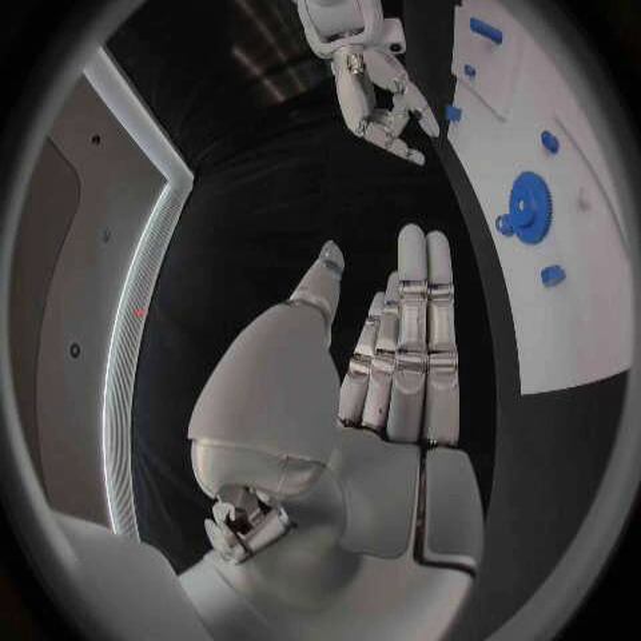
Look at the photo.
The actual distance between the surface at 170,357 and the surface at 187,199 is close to 107.3 cm.
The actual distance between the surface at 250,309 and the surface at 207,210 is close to 77.3 cm.
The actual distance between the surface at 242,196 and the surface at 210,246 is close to 31.1 cm.
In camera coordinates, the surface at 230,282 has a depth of 74.7 cm.
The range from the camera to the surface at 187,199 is 109.6 cm.
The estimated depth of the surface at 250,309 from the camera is 68.8 cm.
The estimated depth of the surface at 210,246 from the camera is 84.9 cm.
